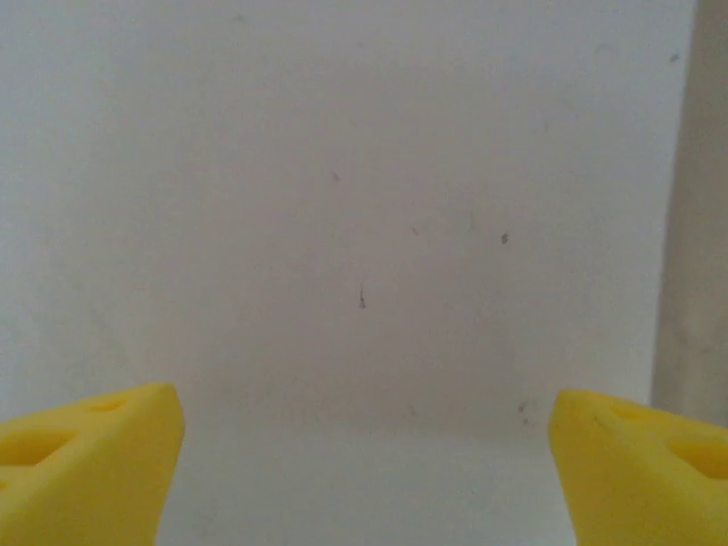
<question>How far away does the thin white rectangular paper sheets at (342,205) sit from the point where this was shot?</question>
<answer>about 108 millimetres</answer>
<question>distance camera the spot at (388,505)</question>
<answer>about 110 millimetres</answer>
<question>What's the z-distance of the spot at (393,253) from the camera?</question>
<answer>about 109 millimetres</answer>
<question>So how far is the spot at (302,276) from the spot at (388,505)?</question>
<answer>about 61 millimetres</answer>
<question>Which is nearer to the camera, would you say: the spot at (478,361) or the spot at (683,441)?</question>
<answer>the spot at (683,441)</answer>
